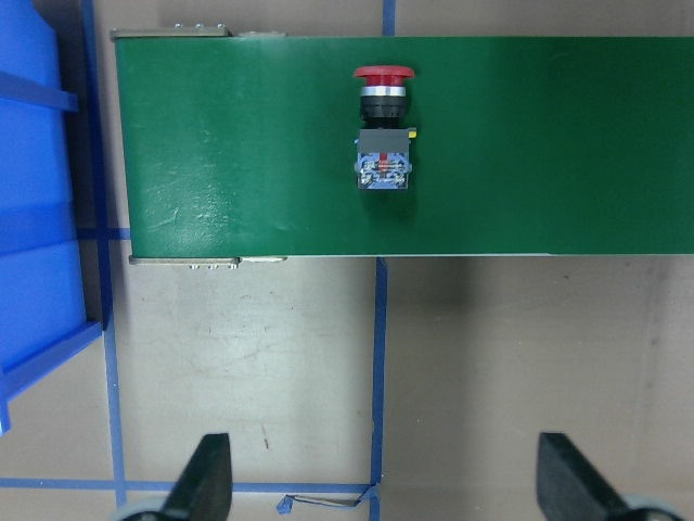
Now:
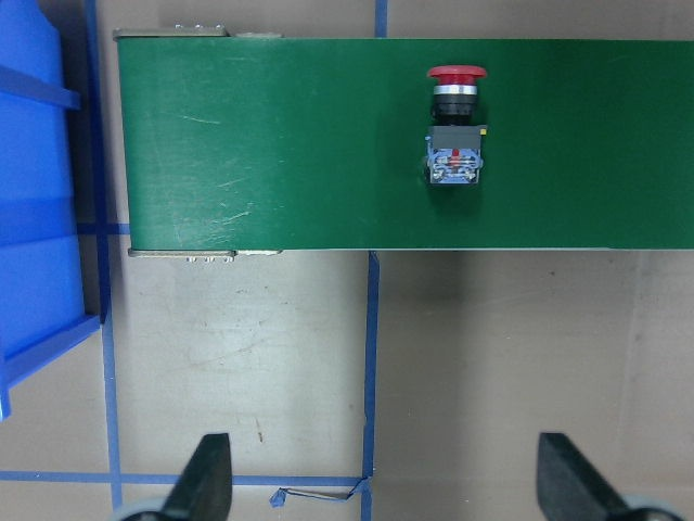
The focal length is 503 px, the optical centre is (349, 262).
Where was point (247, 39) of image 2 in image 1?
[247, 39]
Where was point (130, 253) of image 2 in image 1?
[131, 260]
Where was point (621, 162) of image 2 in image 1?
[639, 163]
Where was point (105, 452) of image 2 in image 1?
[109, 459]
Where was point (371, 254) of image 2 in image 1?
[378, 258]
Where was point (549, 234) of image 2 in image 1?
[563, 239]
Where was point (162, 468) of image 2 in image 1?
[167, 475]
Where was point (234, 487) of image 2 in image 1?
[239, 493]
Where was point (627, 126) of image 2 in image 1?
[645, 125]
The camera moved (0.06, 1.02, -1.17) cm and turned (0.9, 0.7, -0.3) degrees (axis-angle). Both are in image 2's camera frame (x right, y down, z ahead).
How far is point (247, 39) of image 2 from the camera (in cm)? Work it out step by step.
Match in image 1: (247, 39)
Lens distortion: small
With the camera's turn undone = (247, 39) rotated by (-0.9, -0.7, 0.3) degrees = (242, 47)
Disparity in y = 47 - 39 = 8 px, too small to triangulate
Estimated depth ≈ 35.1 cm
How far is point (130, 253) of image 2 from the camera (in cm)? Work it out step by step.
Match in image 1: (131, 260)
Lens distortion: small
With the camera's turn undone = (131, 260) rotated by (-0.9, -0.7, 0.3) degrees = (124, 267)
Disparity in y = 267 - 253 = 14 px
Pixels from centre = 267 - 262 = 5 px
Depth = (focal length · move down - pixels from centre · move ahead) / disparity = (503 · 1.02 - 5 · (-1.17)) / 14 = (513.06 - (-5.85)) / 14 = 518.91 / 14 = 37.1 cm
